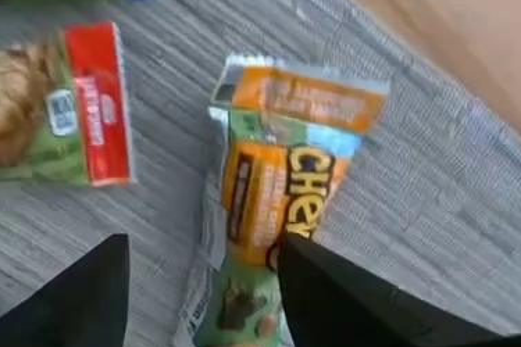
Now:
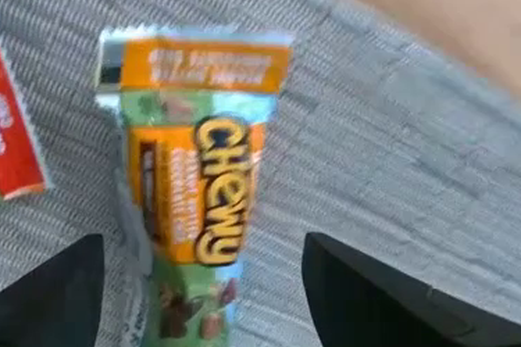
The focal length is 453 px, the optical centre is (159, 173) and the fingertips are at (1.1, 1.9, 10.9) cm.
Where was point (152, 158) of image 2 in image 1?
[247, 170]
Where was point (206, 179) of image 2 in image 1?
[289, 197]
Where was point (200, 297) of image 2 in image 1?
[264, 298]
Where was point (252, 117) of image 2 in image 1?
[338, 150]
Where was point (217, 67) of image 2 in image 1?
[317, 101]
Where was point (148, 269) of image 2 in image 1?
[218, 266]
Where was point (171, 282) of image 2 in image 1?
[240, 280]
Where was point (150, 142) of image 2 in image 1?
[248, 155]
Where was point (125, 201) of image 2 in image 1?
[211, 203]
